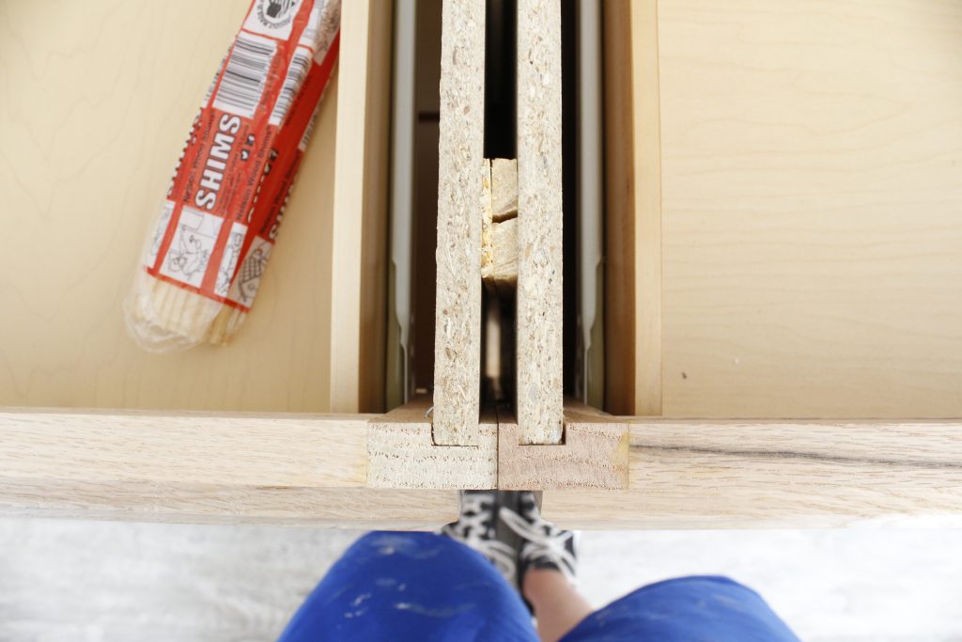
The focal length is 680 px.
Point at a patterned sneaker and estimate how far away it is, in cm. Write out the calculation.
Position in the image: (538, 539)
Edge pixels: (512, 493), (572, 585)
Size in pixels = sqrt((572 - 512)^2 + (585 - 493)^2) = 110 px
Actual size: about 15.0 cm
Depth = focal length * actual size / size in pixels = 680 * 15.0 / 110 = 92.7 cm
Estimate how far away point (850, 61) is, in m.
0.625
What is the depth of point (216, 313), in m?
0.608
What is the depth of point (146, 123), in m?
0.651
